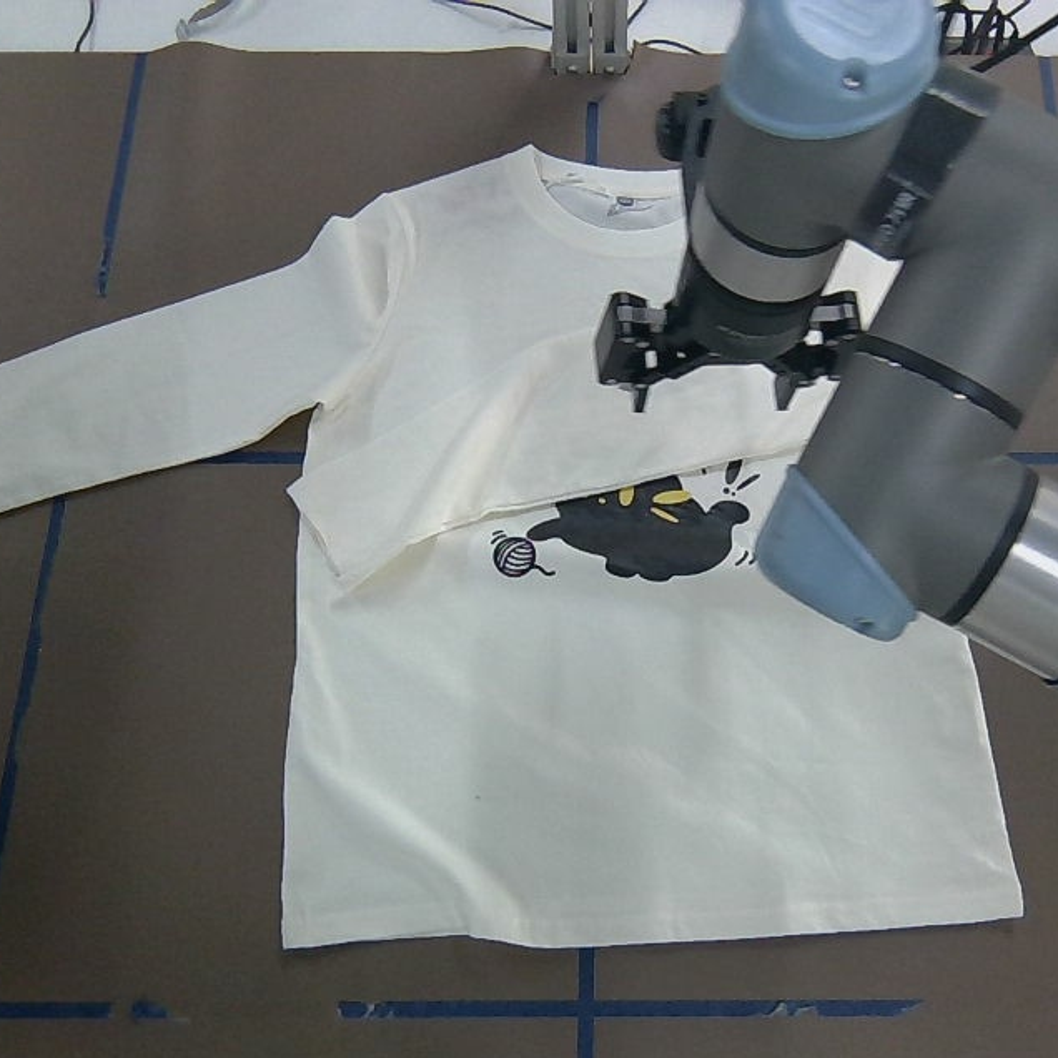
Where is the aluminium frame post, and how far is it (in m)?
(589, 37), 0.991 m
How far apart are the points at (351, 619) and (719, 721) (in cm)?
27.6
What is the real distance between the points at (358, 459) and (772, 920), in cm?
45.6
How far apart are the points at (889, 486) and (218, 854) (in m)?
0.545
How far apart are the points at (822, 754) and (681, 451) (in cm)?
25.5
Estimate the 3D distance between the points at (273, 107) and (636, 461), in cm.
47.3
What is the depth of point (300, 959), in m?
0.764
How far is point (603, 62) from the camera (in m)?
1.016
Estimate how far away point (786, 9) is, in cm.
43.5
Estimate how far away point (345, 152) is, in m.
0.997
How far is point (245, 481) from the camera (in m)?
0.890
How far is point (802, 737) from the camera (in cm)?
81.9
